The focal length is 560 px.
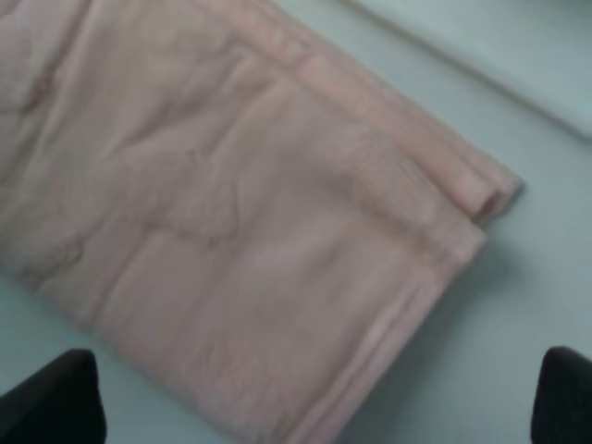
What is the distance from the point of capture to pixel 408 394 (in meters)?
0.20

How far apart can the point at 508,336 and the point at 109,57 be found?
0.567ft

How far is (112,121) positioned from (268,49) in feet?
0.20

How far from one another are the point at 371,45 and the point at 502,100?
0.05 m

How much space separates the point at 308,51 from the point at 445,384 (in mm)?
128

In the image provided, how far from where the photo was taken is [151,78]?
201 millimetres

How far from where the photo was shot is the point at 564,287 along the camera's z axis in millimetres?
199

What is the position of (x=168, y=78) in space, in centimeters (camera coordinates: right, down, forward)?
(-4.6, -5.2, 20.0)

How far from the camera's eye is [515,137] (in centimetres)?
20.1

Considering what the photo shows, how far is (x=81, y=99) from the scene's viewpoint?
0.672 feet

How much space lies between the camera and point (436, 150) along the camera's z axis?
198mm

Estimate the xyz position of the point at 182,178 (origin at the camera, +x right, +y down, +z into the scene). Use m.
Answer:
(-0.041, -0.017, 0.199)

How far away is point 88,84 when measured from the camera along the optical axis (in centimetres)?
20.5

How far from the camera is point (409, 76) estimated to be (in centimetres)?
20.3

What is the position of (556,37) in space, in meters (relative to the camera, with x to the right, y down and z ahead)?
(0.091, -0.066, 0.201)

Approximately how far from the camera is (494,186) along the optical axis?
19.7 cm

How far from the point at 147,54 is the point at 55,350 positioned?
112 millimetres

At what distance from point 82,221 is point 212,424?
8.6cm
